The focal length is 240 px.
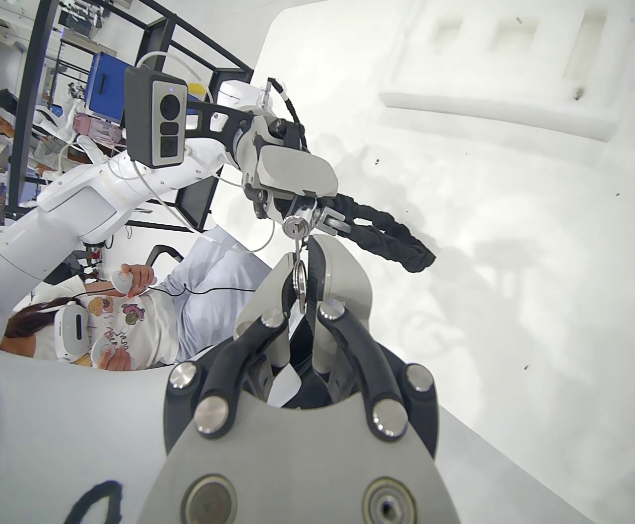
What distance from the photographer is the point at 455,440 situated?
807mm

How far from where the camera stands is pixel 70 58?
366.3 centimetres

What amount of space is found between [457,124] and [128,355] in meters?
1.043

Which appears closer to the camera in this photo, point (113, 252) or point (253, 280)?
point (253, 280)

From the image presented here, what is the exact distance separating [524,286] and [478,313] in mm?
64

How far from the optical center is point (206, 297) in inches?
32.50

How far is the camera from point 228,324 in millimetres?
817

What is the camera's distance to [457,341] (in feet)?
1.070

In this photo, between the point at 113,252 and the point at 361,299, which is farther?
the point at 113,252

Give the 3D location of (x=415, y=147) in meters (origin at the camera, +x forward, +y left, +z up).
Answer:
(0.375, -0.172, 0.169)

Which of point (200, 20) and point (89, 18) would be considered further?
point (89, 18)

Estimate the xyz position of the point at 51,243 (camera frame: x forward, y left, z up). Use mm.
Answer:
(349, 404, 13)

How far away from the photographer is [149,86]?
157 millimetres

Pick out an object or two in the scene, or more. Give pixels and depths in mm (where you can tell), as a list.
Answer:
- keyhole (297, 229): 156 mm
- key (299, 279): 107 mm
- black cable (382, 230)

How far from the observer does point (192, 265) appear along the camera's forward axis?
0.901 m

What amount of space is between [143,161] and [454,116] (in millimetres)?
406

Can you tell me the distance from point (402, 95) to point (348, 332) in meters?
0.409

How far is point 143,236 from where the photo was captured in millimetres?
2762
